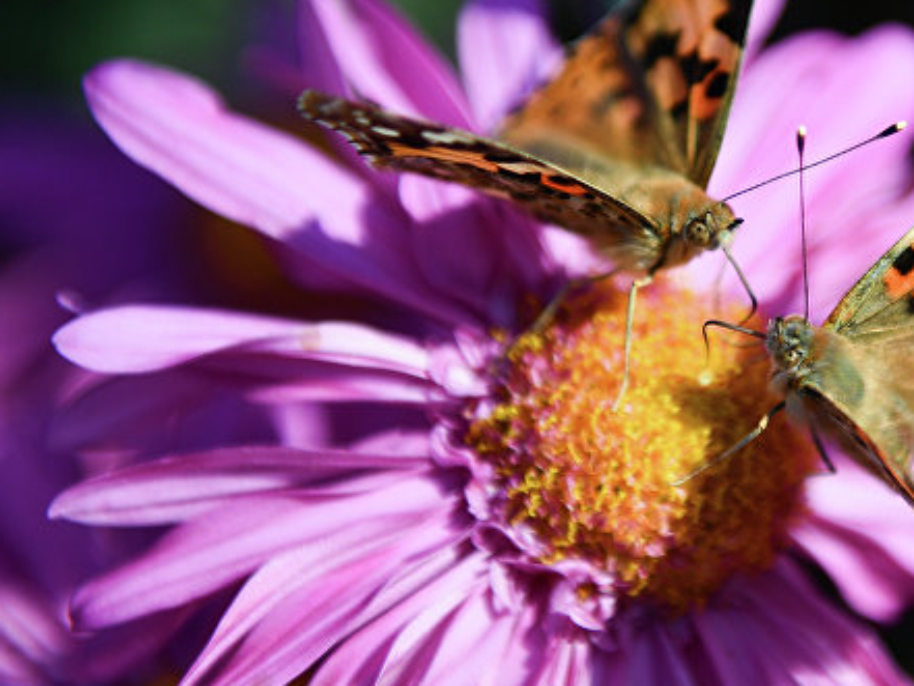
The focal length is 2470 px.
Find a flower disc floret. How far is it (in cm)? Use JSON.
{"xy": [639, 448], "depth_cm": 18.9}
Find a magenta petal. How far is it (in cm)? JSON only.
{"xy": [255, 177], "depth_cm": 18.6}
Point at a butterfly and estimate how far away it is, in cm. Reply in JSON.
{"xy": [618, 102], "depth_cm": 19.6}
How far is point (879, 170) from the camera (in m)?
0.203
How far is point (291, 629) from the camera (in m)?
0.177
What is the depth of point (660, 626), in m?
0.192
